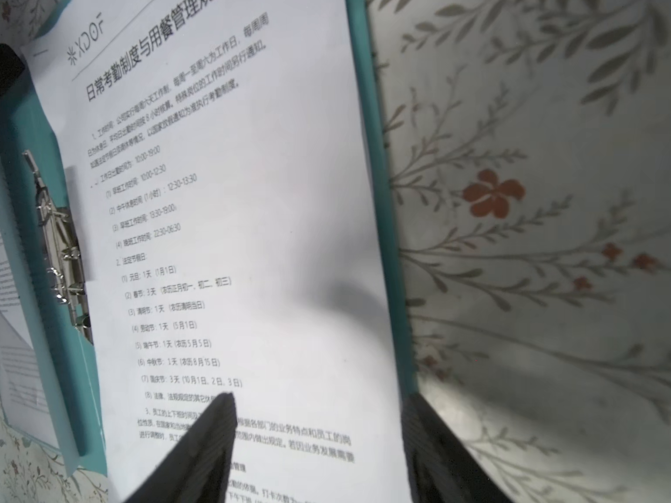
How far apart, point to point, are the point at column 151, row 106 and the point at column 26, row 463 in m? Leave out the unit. 0.439
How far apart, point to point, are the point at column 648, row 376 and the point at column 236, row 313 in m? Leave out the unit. 0.142
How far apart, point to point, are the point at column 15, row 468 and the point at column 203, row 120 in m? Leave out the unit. 0.506
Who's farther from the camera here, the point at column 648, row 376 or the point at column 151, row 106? point at column 151, row 106
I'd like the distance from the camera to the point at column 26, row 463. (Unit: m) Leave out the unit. 0.325
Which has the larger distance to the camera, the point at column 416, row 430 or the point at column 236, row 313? point at column 236, row 313
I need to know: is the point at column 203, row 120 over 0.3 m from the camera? No.
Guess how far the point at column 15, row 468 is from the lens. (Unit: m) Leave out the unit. 0.347
